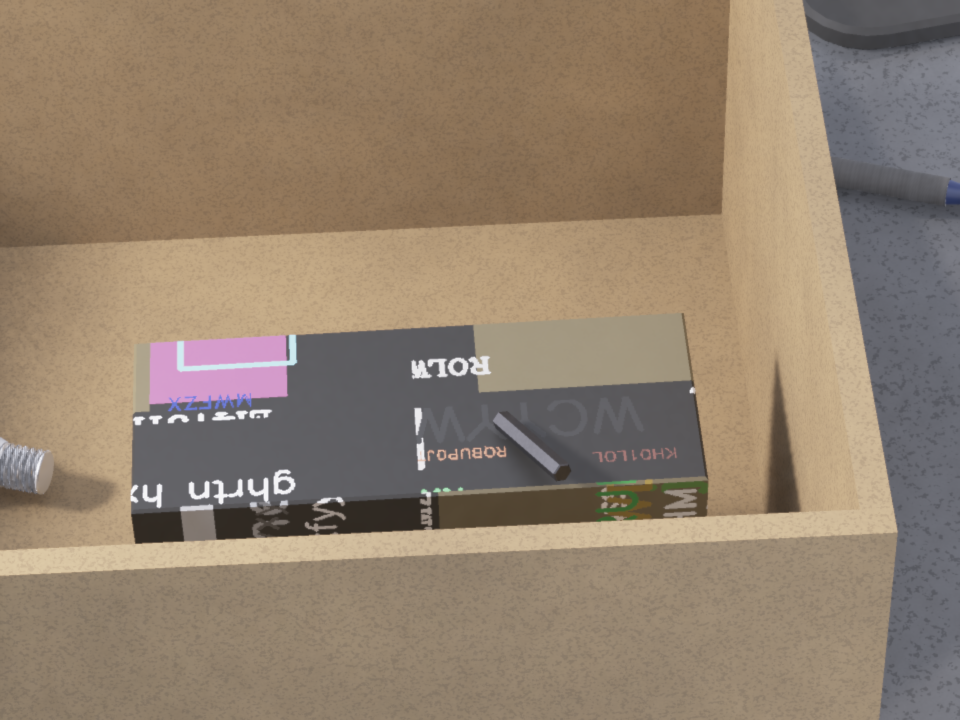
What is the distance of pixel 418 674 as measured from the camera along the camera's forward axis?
809 millimetres

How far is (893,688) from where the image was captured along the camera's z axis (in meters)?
0.97

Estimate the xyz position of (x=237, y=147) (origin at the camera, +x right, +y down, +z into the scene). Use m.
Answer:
(-0.077, -0.068, 1.075)

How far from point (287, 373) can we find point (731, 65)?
202mm

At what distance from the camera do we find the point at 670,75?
106.2cm

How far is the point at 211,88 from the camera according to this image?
1.06m

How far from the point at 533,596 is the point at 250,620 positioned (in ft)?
0.22

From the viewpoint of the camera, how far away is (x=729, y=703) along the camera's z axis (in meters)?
0.82

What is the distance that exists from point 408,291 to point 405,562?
310mm

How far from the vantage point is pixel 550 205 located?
1099 mm

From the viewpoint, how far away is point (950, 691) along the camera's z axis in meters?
0.96

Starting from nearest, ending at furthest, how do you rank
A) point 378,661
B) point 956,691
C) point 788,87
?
point 378,661 < point 788,87 < point 956,691

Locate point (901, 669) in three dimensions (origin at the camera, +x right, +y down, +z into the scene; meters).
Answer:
(0.122, 0.089, 0.971)

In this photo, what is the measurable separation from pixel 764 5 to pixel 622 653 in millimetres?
222

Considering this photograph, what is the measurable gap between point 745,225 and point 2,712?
0.32 meters

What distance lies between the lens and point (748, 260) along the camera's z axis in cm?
102.3

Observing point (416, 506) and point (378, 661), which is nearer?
point (378, 661)

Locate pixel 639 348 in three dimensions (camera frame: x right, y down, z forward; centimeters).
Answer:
(4.4, -0.3, 93.1)

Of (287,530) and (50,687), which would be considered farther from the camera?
(287,530)

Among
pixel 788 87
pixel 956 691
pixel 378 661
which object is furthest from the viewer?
pixel 956 691

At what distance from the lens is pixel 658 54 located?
41.58 inches

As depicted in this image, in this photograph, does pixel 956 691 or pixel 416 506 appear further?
pixel 956 691

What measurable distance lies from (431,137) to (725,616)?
1.035 ft
